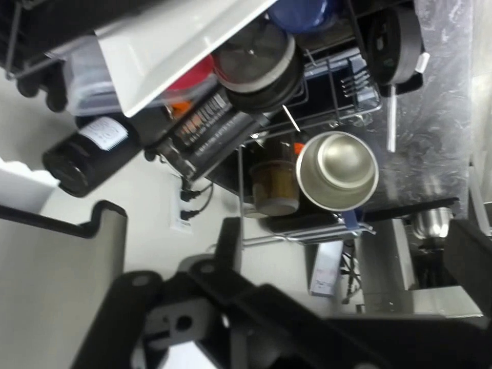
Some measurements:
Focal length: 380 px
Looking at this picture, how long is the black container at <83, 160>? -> Probably 12.6 centimeters.
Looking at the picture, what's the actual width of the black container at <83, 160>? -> Just about 7.4 centimeters.
